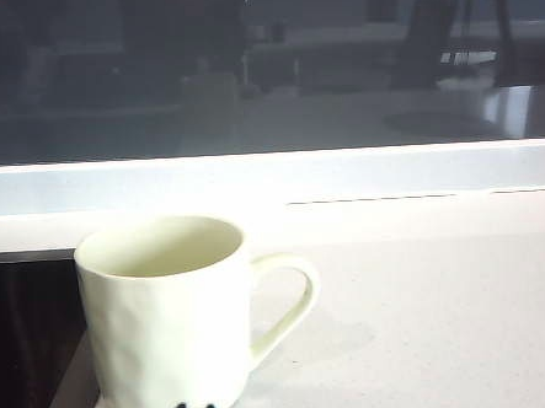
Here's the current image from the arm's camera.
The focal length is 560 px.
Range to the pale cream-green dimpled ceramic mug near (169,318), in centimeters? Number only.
26

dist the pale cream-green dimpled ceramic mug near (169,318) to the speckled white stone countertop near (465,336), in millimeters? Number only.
206

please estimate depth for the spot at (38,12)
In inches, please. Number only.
22

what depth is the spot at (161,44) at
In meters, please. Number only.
0.59

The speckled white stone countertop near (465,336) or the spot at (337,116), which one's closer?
speckled white stone countertop near (465,336)

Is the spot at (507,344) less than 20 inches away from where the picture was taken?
yes

